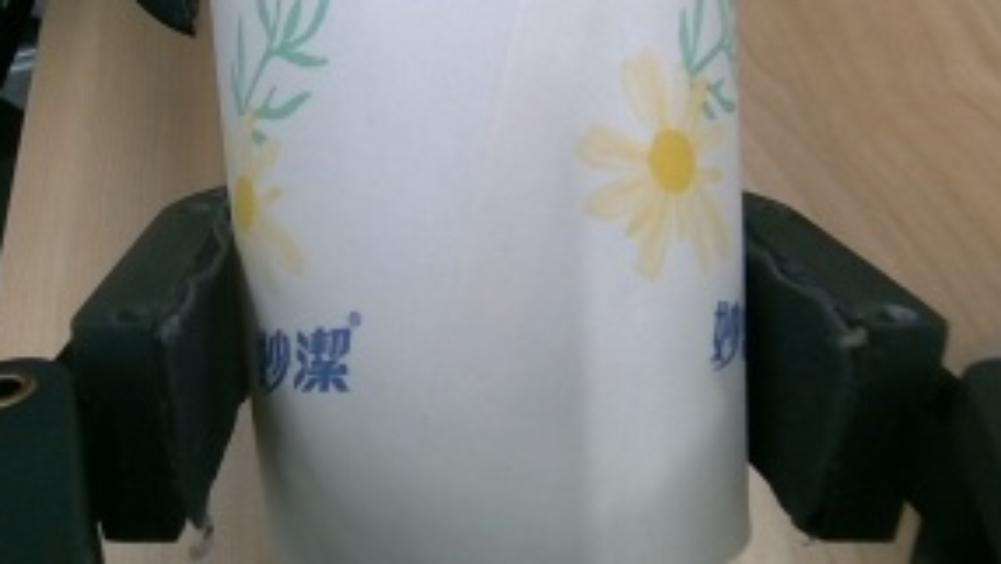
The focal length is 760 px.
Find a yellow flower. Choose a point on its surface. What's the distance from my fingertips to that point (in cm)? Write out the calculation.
Where the fingertips would meet: pixel (468, 243), depth ≈ 11.2 cm
Yellow flower: pixel (659, 197), depth ≈ 7.2 cm
Forward = object depth − fingertip depth = 7.2 − 11.2 = -4.0 cm
Right of the fingertips ≈ 1.5 cm
Down from the fingertips ≈ -0.7 cm
Distance = √(forward² + right² + down²) = √((-4.0)² + 1.5² + (-0.7)²) = 4.3 cm
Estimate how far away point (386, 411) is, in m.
0.07
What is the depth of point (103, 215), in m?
0.25
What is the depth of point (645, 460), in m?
0.07
